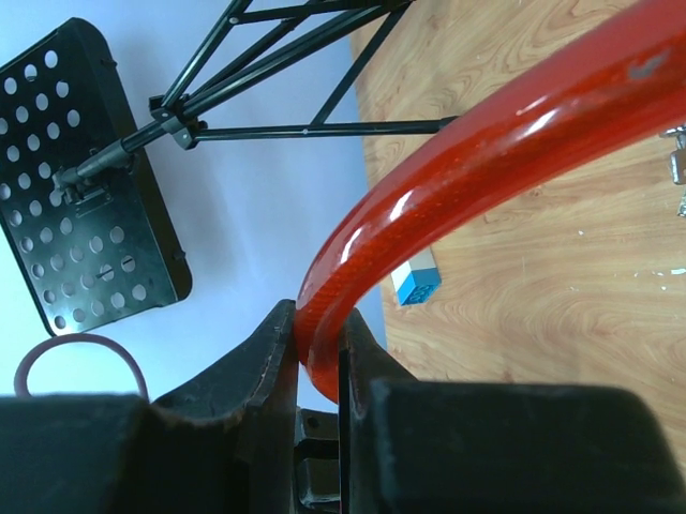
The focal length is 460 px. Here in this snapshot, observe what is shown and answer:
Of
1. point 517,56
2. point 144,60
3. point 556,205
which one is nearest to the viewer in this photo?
point 556,205

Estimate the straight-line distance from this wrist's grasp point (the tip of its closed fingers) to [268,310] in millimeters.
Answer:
633

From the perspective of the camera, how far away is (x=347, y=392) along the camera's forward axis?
0.276 feet

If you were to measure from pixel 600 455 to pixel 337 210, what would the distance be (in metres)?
0.767

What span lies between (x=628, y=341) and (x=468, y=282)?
7.48 inches

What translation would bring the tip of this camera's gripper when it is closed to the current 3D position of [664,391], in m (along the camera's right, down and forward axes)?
(0.185, 0.057, 0.104)

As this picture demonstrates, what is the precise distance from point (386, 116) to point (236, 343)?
0.429 m

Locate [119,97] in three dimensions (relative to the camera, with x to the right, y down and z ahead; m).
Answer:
(-0.306, -0.218, 0.621)

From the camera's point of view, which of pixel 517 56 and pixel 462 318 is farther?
pixel 462 318

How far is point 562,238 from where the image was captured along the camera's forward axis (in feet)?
1.045

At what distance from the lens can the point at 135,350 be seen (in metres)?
0.724

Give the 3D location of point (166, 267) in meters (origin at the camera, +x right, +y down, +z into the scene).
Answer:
(-0.238, 0.014, 0.619)

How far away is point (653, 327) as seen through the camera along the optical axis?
0.255m

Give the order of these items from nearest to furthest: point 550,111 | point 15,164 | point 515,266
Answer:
point 550,111
point 515,266
point 15,164

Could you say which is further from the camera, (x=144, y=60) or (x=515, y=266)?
(x=144, y=60)

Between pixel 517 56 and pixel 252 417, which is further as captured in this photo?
pixel 517 56

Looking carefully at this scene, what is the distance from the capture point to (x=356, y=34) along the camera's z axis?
0.702 m

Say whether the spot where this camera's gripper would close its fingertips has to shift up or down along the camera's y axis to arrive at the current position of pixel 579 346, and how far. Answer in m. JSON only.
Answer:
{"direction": "down", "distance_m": 0.044}

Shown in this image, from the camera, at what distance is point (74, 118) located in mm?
623

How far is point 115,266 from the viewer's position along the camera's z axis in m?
0.643

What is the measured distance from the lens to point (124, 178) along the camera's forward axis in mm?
612

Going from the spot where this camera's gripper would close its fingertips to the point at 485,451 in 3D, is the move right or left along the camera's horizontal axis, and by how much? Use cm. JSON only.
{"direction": "right", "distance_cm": 1.7}

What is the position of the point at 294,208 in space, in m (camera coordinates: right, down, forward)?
(-0.082, -0.082, 0.776)

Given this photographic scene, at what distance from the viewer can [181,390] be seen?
0.078m

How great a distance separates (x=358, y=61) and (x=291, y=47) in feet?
0.219

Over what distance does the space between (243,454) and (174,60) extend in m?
0.801

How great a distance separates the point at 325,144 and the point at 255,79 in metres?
0.324
